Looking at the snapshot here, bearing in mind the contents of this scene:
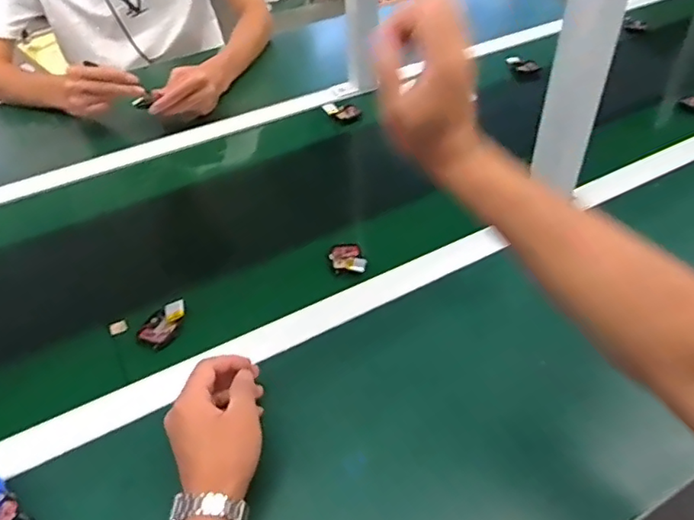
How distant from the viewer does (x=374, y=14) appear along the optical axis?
85.7 cm

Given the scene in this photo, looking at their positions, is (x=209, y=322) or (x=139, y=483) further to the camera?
(x=209, y=322)

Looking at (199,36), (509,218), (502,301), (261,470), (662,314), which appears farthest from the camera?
(199,36)

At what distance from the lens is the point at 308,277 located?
654mm

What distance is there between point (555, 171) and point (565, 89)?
0.11 m

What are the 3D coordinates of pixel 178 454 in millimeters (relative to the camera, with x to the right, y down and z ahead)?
(-131, 152, 446)

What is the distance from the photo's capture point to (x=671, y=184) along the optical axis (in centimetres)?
82.8

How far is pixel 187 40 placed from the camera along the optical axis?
113.8 centimetres

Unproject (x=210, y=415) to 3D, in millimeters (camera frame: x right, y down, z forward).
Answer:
(-107, 122, 450)

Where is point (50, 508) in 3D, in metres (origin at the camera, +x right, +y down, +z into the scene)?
(-0.242, 0.202, 0.465)

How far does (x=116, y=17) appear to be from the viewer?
3.365 feet

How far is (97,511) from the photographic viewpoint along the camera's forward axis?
1.544 ft

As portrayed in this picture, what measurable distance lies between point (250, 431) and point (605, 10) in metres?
0.49

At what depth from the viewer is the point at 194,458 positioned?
43.5 centimetres

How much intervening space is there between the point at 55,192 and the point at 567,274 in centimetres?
68.2

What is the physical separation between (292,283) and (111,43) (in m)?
0.71

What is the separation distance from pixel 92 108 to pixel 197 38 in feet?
1.21

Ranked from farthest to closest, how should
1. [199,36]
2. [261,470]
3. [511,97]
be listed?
[199,36]
[511,97]
[261,470]

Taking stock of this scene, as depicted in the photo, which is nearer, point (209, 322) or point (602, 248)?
point (602, 248)

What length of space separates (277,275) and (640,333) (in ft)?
1.28

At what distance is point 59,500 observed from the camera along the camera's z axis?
469 millimetres

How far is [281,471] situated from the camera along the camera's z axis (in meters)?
0.48
